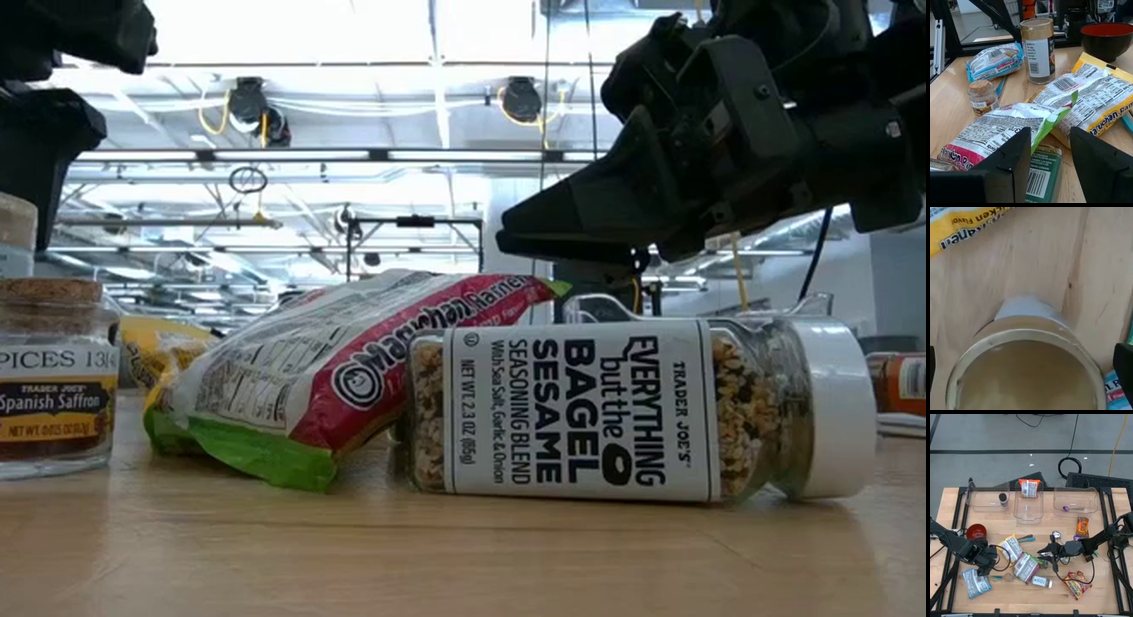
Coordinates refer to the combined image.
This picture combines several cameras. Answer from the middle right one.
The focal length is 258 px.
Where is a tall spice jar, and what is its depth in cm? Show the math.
Location: (1022, 381)
Endpoints: (951, 372), (1100, 372)
Size in pixels = 1100 − 951 = 149 px
Physical size ≈ 5.1 cm
Distance from the camera = focal length × physical size / size in pixels = 258 × 5.1 / 149 = 8.8 cm
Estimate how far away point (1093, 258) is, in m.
0.186
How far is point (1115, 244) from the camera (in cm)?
18.2
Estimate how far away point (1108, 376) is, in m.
0.184
